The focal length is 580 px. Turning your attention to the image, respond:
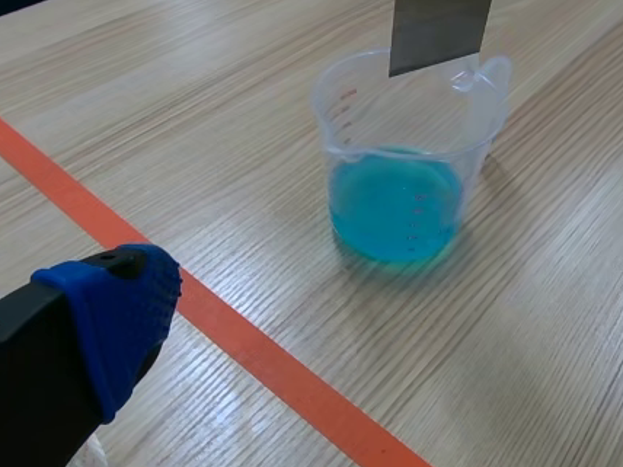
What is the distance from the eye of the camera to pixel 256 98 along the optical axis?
1.393 ft

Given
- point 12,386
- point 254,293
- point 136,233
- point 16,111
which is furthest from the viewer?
point 16,111

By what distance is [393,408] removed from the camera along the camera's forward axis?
257mm

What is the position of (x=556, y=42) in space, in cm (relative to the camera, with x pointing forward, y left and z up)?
(47.7, -21.1, 16.5)

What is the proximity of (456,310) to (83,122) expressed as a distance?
11.15 inches

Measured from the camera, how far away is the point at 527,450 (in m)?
0.240

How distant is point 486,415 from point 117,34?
419mm

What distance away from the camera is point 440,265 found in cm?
31.3

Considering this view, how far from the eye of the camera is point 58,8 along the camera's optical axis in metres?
0.522

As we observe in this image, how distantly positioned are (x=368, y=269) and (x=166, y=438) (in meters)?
0.132

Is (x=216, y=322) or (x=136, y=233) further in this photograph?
(x=136, y=233)

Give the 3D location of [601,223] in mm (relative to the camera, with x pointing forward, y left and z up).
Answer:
(332, -176, 6)

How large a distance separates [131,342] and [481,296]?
9.19 inches

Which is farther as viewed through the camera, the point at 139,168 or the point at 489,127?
the point at 139,168

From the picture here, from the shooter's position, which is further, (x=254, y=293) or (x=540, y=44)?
(x=540, y=44)

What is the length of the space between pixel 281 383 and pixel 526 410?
11.4 centimetres

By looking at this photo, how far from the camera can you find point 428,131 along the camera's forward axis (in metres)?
0.334

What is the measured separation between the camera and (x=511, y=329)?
0.283 m

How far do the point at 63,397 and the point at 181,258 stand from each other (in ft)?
0.771

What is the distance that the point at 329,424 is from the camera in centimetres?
25.2

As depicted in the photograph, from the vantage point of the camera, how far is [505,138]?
0.389 metres

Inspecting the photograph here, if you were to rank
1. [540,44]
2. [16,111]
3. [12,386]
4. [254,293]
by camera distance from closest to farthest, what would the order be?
[12,386] → [254,293] → [16,111] → [540,44]

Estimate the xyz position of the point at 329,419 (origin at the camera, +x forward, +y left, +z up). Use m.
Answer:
(0.254, -0.008, -0.083)
